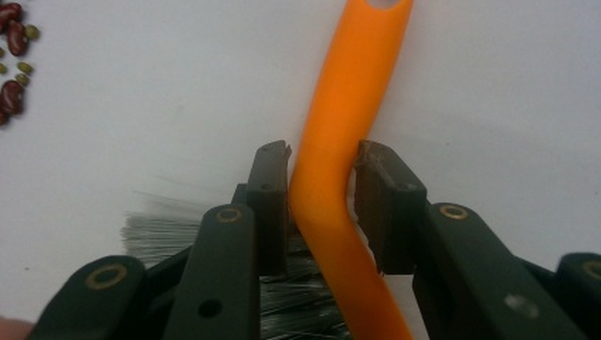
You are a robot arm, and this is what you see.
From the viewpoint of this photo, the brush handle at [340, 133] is 9.5 cm away.
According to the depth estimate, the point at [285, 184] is 7.9 cm from the camera.
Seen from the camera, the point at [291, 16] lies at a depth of 13.3 cm.
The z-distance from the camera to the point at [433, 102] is 12.1 cm.
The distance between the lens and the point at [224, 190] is 11.8 cm.
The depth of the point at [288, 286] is 9.5 cm.
